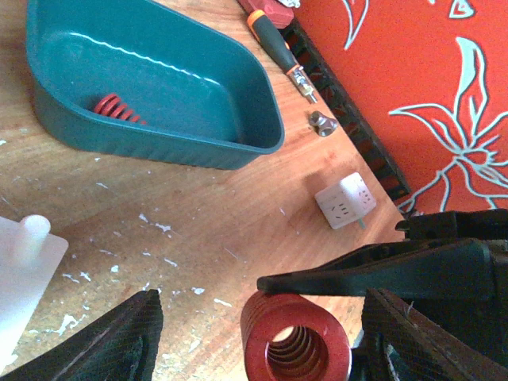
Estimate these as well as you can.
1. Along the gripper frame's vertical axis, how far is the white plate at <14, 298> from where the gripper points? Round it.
7 cm down
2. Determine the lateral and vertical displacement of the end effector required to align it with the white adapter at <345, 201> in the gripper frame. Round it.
11 cm right; 12 cm down
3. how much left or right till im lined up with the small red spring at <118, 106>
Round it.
13 cm left
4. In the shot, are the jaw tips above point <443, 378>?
yes
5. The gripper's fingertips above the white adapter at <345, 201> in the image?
no
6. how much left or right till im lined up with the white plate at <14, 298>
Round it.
15 cm left
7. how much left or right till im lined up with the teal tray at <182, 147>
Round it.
7 cm left
